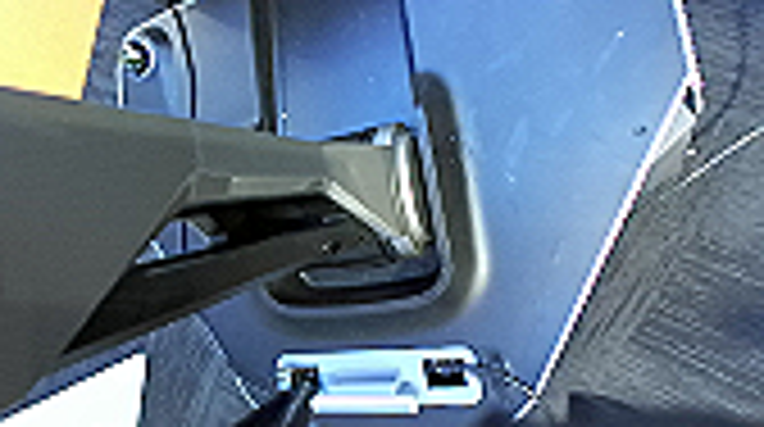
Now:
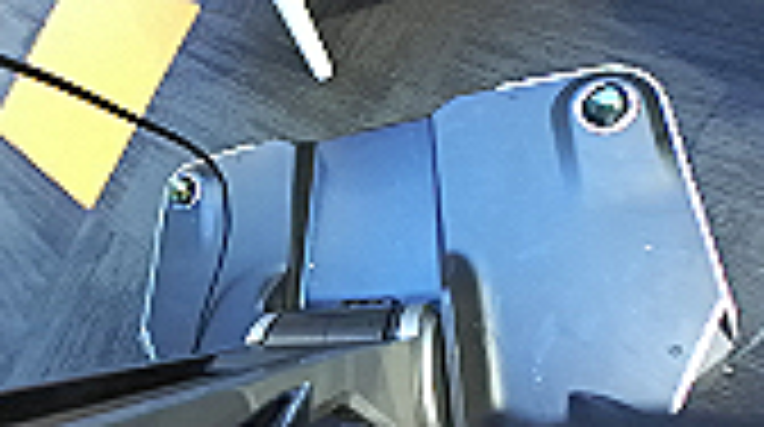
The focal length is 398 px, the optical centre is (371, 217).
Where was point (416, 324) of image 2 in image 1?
[389, 138]
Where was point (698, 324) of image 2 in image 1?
[663, 103]
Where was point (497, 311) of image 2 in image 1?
[471, 124]
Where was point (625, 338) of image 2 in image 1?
[593, 128]
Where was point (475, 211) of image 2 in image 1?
[444, 26]
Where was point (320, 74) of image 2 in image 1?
out of view
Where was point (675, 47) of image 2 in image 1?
out of view
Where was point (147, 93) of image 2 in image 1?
out of view
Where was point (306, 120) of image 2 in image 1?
out of view
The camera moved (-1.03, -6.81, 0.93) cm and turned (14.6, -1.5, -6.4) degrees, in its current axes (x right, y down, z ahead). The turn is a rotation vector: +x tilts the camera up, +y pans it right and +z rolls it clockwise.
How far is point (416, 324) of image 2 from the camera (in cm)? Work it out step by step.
Same point in image 1: (389, 138)
Lens distortion: small
With the camera's turn undone = (389, 138) rotated by (-14.6, 1.5, 6.4) degrees = (402, 243)
Shift in y = 243 − 324 = -81 px
Pixels from centre = 243 − 217 = 26 px
Depth = (focal length × move down − pixels from centre × move ahead) / shift = (398 × (-6.81) − 26 × 0.93) / (-81) = (-2710.38 − 24.18) / (-81) = -2734.56 / (-81) = 33.8 cm
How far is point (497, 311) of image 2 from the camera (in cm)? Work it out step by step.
Same point in image 1: (471, 124)
Lens distortion: small
With the camera's turn undone = (471, 124) rotated by (-14.6, 1.5, 6.4) degrees = (484, 239)
Shift in y = 239 − 311 = -72 px
Pixels from centre = 239 − 217 = 22 px
Depth = (focal length × move down − pixels from centre × move ahead) / shift = (398 × (-6.81) − 22 × 0.93) / (-72) = (-2710.38 − 20.46) / (-72) = -2730.84 / (-72) = 37.9 cm
